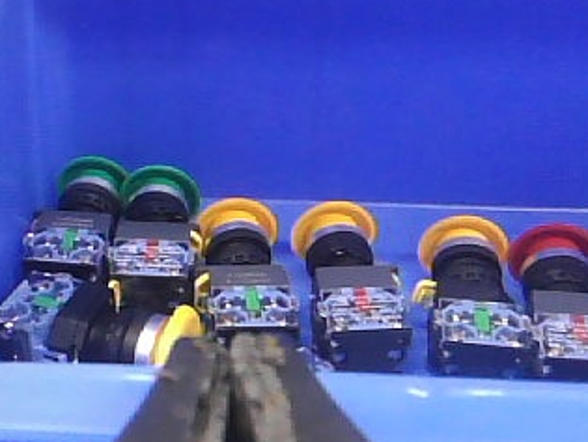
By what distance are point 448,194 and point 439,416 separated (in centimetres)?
33.9

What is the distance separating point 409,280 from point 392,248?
0.027 metres

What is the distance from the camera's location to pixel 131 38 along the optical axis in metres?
0.416

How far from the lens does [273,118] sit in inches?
17.35

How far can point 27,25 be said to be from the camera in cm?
39.0

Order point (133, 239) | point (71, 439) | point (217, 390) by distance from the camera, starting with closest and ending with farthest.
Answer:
point (217, 390) < point (71, 439) < point (133, 239)

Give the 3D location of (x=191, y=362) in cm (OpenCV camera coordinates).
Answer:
(-1.2, 1.6, 10.3)

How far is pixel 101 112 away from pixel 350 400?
324 millimetres

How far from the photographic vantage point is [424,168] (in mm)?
459

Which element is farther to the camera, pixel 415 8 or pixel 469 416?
pixel 415 8

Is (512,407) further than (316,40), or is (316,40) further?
(316,40)

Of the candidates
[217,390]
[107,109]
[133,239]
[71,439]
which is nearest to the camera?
[217,390]

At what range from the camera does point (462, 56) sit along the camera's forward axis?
1.402 feet

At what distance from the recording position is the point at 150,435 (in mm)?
86

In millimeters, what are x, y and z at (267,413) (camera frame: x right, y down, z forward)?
(-3, 19, 92)

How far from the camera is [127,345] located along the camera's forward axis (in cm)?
34.0

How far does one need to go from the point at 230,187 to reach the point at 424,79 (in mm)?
109

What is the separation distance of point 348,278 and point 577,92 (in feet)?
0.496

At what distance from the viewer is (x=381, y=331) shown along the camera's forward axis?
354 millimetres

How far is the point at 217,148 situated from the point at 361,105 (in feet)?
0.238

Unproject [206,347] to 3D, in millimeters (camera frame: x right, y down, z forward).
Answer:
(-10, 15, 108)

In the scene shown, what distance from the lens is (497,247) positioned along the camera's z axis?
0.405 metres

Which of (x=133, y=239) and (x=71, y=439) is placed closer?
(x=71, y=439)
